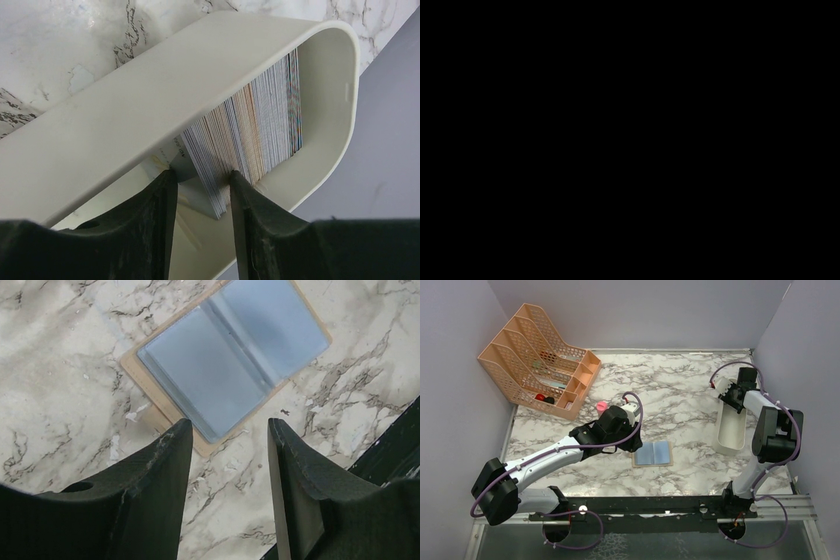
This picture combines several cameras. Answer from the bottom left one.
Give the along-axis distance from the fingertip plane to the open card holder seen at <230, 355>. About 10.6 cm.
